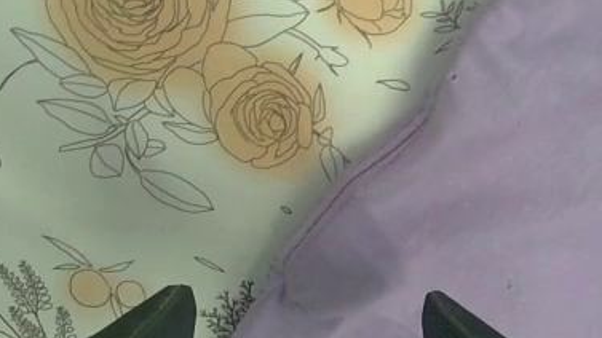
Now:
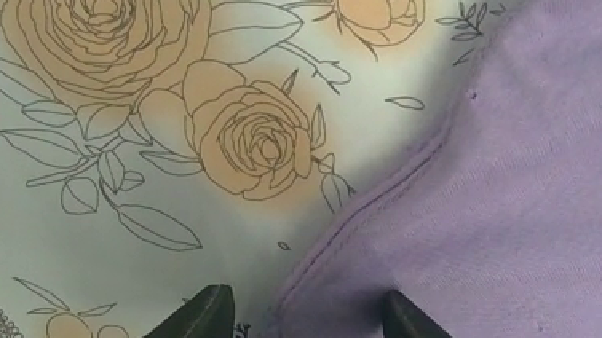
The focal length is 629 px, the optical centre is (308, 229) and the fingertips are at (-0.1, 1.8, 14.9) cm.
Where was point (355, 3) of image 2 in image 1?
out of view
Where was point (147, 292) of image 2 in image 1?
[162, 251]
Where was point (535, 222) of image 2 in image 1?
[506, 191]
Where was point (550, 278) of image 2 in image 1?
[518, 241]
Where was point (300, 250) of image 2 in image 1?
[302, 213]
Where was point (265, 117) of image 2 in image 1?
[274, 94]
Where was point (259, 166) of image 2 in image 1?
[266, 137]
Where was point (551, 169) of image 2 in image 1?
[518, 144]
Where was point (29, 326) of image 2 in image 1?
[54, 280]
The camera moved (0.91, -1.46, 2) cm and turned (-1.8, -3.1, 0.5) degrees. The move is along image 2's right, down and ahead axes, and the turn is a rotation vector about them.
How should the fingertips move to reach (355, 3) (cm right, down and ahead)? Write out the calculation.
Same point in image 1: out of view, so can't triangulate
Estimated depth ≈ 13.1 cm
Right of the camera = (x − centre x) × depth ÷ focal length = (355 − 308) × 13.1 ÷ 629 = 1.0 cm
Down from the camera = (y − centre y) × depth ÷ focal length = (3 − 229) × 13.1 ÷ 629 = -4.7 cm
Offset = (right, down, depth) − fingertips = (1.0, -4.7, 13.1) − (-0.1, 1.8, 14.9) = (1.1, -6.5, -1.8) cm
If I closed now, would that point be between the fingertips? no
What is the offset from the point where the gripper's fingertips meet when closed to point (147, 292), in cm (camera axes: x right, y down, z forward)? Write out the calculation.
Same point in image 1: (162, 251)
Lens distortion: small
With the camera's turn undone = (162, 251) rotated by (1.8, 3.1, -0.5) degrees = (198, 232)
Disparity in y = 232 − 292 = -60 px
Pixels from centre = 232 − 229 = 3 px
Depth = (focal length × move down − pixels from centre × move ahead) ÷ disparity = (629 × (-1.46) − 3 × 2) ÷ (-60) = (-918.34 − 6) ÷ (-60) = -924.34 ÷ (-60) = 15.4 cm
Right of the camera = (x − centre x) × depth ÷ focal length = (147 − 308) × 15.4 ÷ 629 = -3.9 cm
Down from the camera = (y − centre y) × depth ÷ focal length = (292 − 229) × 15.4 ÷ 629 = 1.5 cm
Offset = (right, down, depth) − fingertips = (-3.9, 1.5, 15.4) − (-0.1, 1.8, 14.9) = (-3.8, -0.3, 0.5) cm
If I closed now, would that point be between the fingertips? maybe
